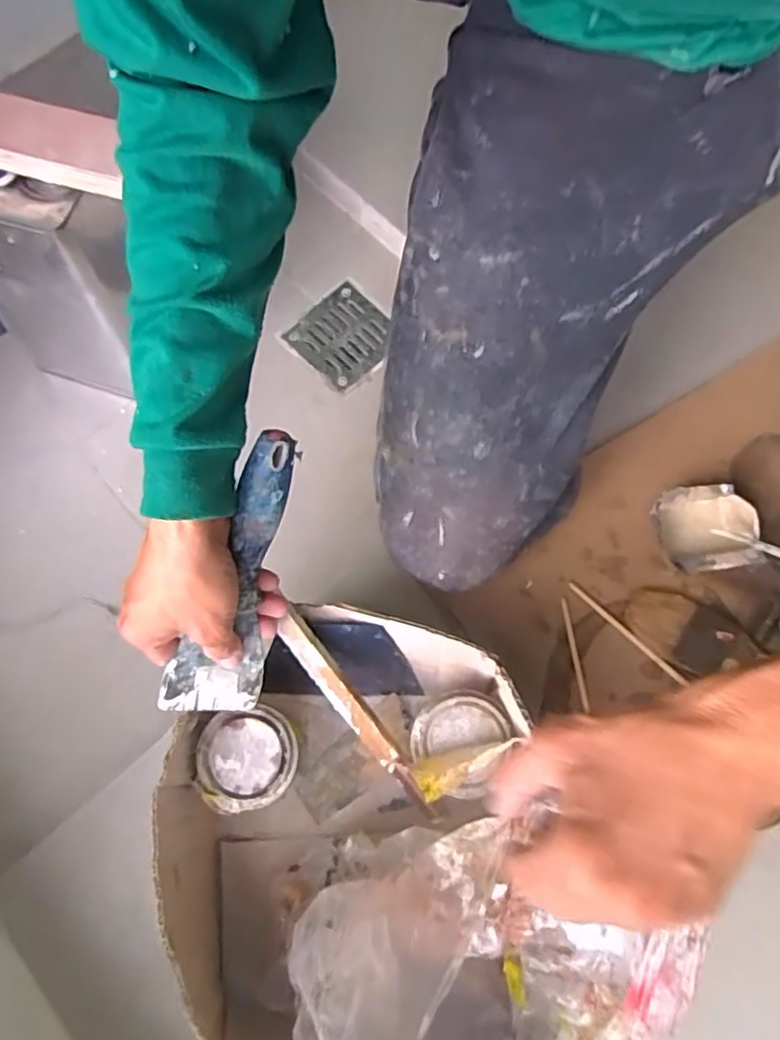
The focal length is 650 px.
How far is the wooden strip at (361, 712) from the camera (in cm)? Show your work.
Edge pixels: (282, 617), (432, 814)
True size ≈ 18.7 cm
Size in pixels = √((432 − 282)² + (814 − 617)²) = 248 px
Distance from the camera = focal length × true size / size in pixels = 650 × 18.7 / 248 = 49.0 cm
